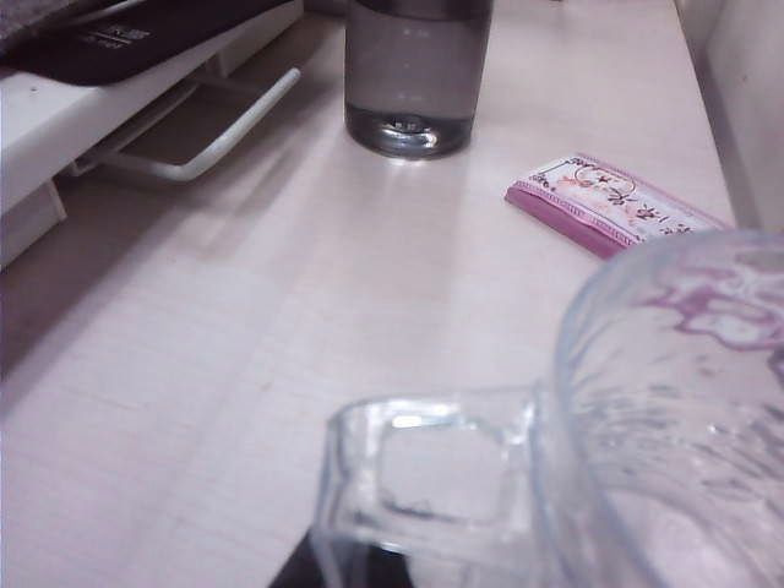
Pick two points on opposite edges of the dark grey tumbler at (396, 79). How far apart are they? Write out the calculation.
Actual span ~ 6.8 cm
Edges: (346, 79), (480, 79)
Apparent span = 480 - 346 = 134 px
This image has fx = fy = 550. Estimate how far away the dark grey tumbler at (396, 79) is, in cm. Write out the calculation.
Distance from the camera = focal length * actual span / apparent span = 550 * 6.8 / 134 = 27.9 cm
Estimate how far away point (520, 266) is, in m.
0.23
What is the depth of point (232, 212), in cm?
24.5
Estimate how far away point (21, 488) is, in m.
0.15
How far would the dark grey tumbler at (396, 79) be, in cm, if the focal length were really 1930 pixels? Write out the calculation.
Distance from the camera = focal length * actual span / apparent span = 1930 * 6.8 / 134 = 97.9 cm
